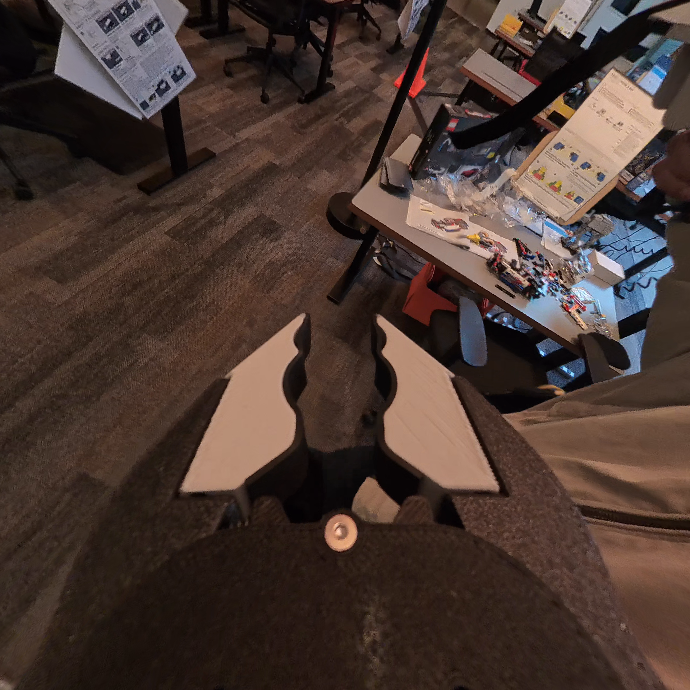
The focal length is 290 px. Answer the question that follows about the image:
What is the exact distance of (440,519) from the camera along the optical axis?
0.065 meters

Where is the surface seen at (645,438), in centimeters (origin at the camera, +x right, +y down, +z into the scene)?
(21.4, 6.7, 20.6)

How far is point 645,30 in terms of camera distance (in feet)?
0.591

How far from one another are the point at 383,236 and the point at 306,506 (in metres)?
1.921

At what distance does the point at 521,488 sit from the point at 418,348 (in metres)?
0.055

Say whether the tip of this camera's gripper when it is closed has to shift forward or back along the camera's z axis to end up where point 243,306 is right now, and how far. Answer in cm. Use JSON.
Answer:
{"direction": "forward", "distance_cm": 131.7}

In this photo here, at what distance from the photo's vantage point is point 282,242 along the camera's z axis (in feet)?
5.746

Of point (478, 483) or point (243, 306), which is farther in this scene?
point (243, 306)

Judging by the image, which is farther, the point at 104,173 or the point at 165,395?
the point at 104,173

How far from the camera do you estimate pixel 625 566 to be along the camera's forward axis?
159 mm

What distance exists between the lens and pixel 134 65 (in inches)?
43.20

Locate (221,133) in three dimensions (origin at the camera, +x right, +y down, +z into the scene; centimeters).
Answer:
(-87.0, -149.3, 204.0)

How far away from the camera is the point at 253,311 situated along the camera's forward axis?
1.475 meters

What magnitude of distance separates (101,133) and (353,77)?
9.009ft

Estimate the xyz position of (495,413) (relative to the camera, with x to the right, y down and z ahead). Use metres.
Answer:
(0.042, 0.019, 0.081)

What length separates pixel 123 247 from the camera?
55.45 inches

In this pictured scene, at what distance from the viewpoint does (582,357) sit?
108.7cm

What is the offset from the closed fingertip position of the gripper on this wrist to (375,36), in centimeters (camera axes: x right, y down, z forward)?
(43.1, -430.4, 390.4)

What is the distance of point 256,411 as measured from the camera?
0.081 m

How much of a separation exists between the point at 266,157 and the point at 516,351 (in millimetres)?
2064

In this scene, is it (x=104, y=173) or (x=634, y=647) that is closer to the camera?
(x=634, y=647)

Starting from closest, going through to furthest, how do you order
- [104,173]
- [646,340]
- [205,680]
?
[205,680]
[646,340]
[104,173]

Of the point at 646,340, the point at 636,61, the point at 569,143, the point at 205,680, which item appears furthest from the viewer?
the point at 636,61

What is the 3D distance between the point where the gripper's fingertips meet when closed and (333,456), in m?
0.469

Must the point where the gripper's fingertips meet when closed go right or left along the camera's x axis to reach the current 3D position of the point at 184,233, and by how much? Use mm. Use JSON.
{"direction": "left", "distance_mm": 864}

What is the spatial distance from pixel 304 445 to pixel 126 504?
40 mm

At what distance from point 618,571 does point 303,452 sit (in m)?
0.207
